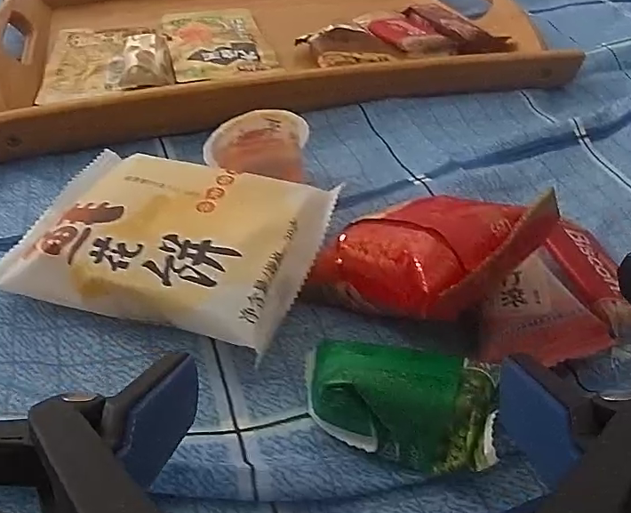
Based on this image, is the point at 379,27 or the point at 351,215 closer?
the point at 351,215

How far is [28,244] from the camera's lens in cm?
23.6

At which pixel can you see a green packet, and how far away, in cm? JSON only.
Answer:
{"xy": [401, 408], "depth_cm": 17.5}

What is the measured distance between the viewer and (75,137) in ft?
1.053

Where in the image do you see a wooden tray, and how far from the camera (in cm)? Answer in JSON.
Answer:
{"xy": [535, 68], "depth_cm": 38.9}

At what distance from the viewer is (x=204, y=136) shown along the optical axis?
33.7 centimetres

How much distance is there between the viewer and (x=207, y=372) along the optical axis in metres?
0.209

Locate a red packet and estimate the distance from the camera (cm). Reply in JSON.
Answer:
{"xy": [412, 256], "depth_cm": 19.5}

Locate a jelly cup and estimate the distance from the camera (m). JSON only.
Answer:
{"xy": [260, 144], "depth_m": 0.282}

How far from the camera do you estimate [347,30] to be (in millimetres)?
403

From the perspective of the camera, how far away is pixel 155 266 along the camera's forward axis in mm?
215

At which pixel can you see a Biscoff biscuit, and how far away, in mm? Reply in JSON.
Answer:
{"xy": [589, 263], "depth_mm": 233}

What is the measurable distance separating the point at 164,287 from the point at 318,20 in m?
0.330

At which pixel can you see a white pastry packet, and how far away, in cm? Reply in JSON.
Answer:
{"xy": [173, 256], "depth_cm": 22.0}

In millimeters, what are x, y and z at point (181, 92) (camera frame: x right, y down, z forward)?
(-69, -83, 328)

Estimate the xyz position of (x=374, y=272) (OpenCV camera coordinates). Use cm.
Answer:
(1.8, 0.5, 20.7)

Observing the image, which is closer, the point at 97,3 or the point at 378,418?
the point at 378,418

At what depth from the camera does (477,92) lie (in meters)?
0.385

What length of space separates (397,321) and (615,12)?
0.462 meters

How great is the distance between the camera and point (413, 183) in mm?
300

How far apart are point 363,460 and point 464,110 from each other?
0.239 metres

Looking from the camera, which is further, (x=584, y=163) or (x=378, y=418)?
(x=584, y=163)

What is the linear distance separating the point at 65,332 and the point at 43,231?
0.145 feet
